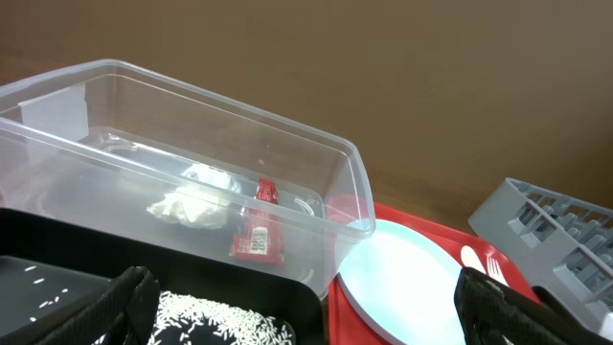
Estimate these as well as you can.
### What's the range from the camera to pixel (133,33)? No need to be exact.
0.51 metres

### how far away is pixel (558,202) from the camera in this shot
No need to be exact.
0.56 metres

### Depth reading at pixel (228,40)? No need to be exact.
0.52 metres

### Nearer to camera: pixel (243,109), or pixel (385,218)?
pixel (243,109)

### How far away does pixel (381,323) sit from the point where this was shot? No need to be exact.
0.30 metres

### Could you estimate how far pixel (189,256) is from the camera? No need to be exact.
0.24 metres

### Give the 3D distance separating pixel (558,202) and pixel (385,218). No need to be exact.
0.35 metres

